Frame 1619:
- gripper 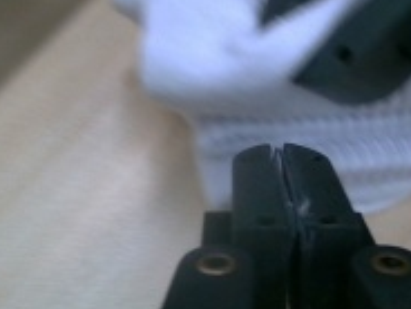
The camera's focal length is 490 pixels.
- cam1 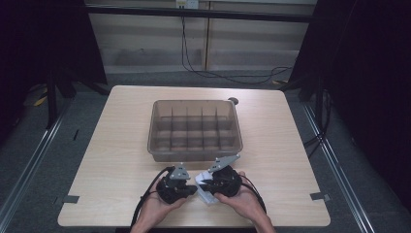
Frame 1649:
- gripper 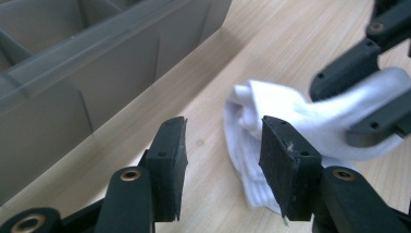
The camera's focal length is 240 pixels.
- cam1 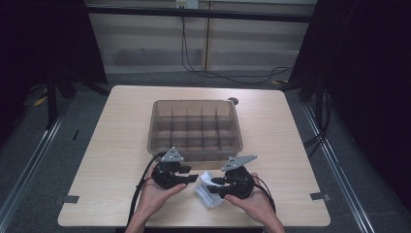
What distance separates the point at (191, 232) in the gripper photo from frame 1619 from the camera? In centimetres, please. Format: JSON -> {"result_cm": 12.1}
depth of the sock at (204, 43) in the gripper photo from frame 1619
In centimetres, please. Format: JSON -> {"result_cm": 8.7}
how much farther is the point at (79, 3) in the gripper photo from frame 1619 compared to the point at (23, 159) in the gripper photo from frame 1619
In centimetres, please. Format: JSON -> {"result_cm": 2.3}
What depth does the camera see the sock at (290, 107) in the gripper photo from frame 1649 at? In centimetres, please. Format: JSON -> {"result_cm": 12.0}
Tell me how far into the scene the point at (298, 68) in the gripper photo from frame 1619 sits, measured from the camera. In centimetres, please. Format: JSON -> {"result_cm": 8.5}
